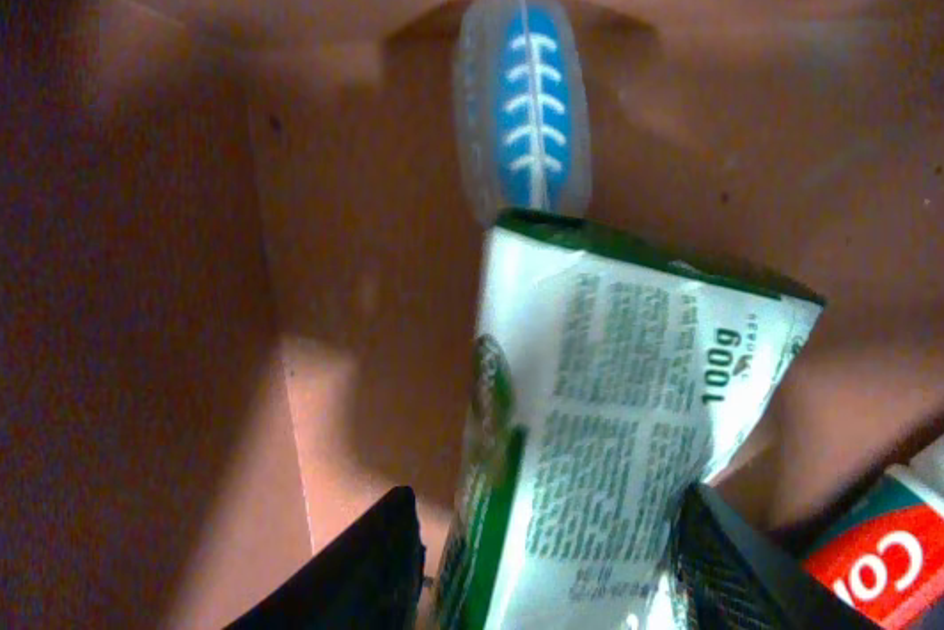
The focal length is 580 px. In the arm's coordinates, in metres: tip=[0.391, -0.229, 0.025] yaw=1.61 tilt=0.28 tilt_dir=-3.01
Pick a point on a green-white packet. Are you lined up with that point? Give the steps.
Green-white packet: at (618, 414)
Where the gripper would land: (550, 515)
Gap right in the image ~ 0.010 m
Gap up in the image ~ 0.022 m
Image right, in the arm's axes = (cos(yaw), sin(yaw)) = (cos(1.61), sin(1.61)) = (-0.039, 0.999)
Image up, in the arm's axes = (-sin(yaw), cos(yaw)) = (-0.999, -0.039)
Move = gap right * image right + gap up * image up = 0.010 * (-0.039, 0.999) + 0.022 * (-0.999, -0.039) = (-0.022, 0.009) m
Target = tip + move = (0.391, -0.229) + (-0.022, 0.009) = (0.369, -0.220) m
Distance to move = sqrt((-0.022)**2 + 0.009**2) = 0.024 m
Lined up (within 0.02 m)? 0.024 >= 0.02, so no
